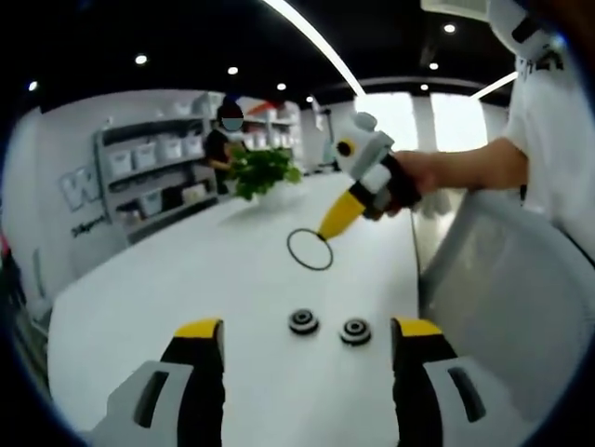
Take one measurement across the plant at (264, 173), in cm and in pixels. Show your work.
Real size ≈ 32.7 cm
Endpoints: (229, 175), (300, 172)
Size in pixels = √((300 − 229)² + (175 − 172)²) = 71 px
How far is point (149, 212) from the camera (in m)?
1.753
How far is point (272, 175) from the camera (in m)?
0.824
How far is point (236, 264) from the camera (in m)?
0.474
